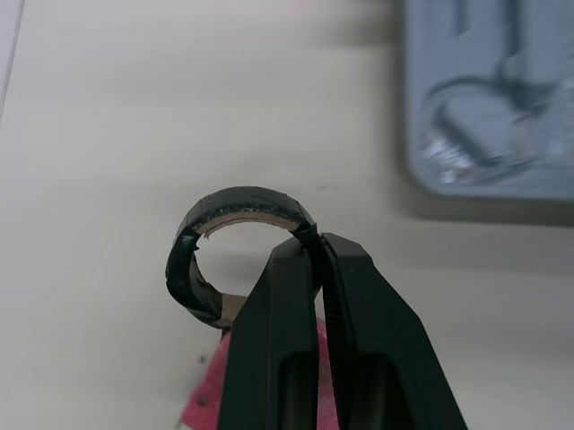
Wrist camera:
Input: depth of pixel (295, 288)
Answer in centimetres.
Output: 7.0 cm.
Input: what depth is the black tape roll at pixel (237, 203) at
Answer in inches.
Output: 3.2 in.
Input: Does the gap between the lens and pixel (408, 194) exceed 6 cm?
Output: Yes.
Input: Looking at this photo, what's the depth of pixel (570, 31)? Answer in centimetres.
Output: 13.4 cm.
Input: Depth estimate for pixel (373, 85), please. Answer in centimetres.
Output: 15.2 cm.
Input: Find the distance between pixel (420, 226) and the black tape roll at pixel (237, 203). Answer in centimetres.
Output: 8.9 cm.
